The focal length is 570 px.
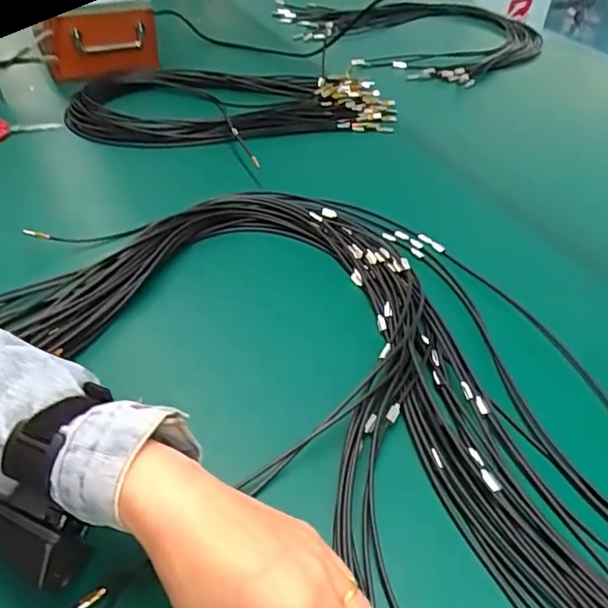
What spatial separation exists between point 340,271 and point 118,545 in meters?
0.341

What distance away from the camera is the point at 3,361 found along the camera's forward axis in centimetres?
33.3

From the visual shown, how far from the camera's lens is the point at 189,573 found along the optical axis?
10.22 inches

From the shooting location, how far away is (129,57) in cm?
93.9

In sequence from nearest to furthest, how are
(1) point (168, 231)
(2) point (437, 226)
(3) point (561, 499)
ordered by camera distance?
(3) point (561, 499) → (1) point (168, 231) → (2) point (437, 226)

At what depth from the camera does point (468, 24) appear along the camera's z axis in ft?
4.558

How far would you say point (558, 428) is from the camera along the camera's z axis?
556 millimetres

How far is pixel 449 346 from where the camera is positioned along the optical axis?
0.515 m

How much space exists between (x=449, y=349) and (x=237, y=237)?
10.42 inches

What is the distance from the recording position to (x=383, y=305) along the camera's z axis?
1.781ft

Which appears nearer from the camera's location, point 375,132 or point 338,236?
point 338,236

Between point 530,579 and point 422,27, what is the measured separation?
52.14 inches

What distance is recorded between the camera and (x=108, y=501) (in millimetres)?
279

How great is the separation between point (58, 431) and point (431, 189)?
73.8 cm

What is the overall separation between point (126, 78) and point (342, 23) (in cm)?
57.4

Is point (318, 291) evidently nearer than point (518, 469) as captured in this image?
No

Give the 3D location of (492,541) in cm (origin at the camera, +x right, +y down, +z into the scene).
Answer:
(12.7, 16.0, 38.3)

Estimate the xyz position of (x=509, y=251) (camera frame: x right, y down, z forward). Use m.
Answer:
(0.346, -0.088, 0.958)

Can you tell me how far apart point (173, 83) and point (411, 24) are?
66.2cm

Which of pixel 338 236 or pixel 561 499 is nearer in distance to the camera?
pixel 561 499

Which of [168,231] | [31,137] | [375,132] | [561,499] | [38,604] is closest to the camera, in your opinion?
[38,604]

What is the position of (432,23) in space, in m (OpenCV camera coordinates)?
(0.304, -0.662, 1.344)

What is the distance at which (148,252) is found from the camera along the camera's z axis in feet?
1.914
